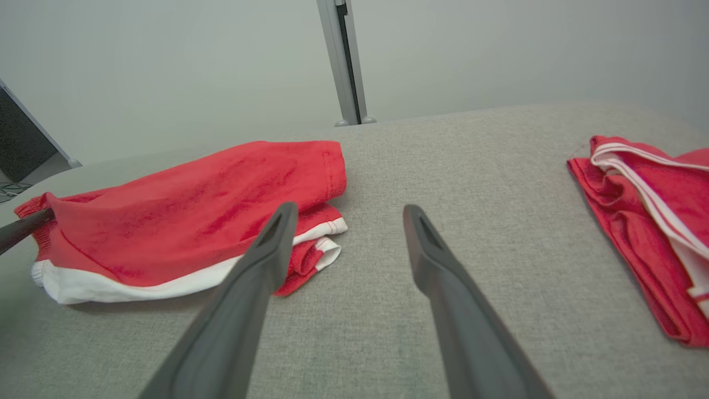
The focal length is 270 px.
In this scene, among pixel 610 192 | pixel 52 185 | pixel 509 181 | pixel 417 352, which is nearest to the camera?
pixel 417 352

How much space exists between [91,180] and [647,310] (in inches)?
26.31

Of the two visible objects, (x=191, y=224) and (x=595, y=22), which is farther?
(x=595, y=22)

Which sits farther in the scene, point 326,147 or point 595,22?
point 595,22

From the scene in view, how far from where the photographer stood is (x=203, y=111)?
0.726 meters

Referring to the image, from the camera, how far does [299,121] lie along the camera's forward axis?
28.00 inches

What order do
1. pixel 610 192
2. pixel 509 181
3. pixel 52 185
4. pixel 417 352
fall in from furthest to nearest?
pixel 52 185 → pixel 509 181 → pixel 610 192 → pixel 417 352

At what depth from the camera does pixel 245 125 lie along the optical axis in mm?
737

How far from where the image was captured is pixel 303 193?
0.224 meters

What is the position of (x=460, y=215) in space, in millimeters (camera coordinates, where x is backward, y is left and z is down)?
(-218, -86, 16)

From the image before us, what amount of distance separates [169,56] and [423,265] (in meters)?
0.812

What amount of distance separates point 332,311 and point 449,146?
0.221 metres

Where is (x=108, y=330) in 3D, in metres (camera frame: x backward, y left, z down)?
(-0.195, 0.184, 0.101)

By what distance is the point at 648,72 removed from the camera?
0.535 m

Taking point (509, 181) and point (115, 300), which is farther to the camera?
point (509, 181)

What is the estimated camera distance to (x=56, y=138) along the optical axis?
83.9 cm

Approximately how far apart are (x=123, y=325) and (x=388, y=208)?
0.226 metres

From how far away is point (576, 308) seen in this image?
153 mm

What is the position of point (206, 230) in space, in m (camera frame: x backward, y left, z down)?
(-0.218, 0.119, 0.028)

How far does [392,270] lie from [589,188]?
173 millimetres

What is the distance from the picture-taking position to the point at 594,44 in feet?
1.714

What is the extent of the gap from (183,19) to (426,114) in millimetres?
597

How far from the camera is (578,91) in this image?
1.909 feet
